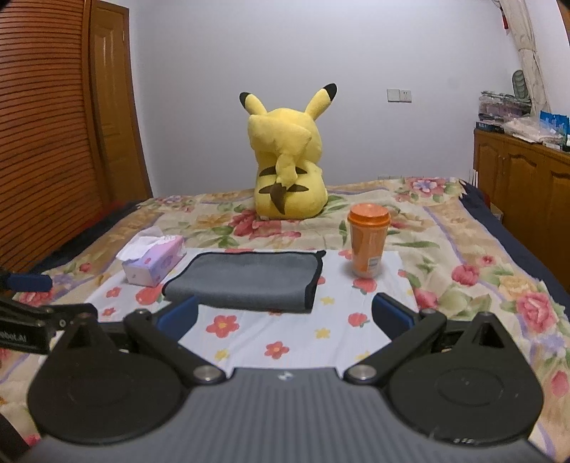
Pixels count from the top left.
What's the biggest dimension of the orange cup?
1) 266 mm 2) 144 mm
2)
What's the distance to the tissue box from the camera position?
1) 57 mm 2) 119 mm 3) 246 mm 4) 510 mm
4)
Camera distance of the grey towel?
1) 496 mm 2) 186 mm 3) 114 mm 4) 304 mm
1)
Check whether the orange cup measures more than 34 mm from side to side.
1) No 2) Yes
2)
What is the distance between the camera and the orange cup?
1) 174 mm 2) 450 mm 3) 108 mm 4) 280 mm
2)
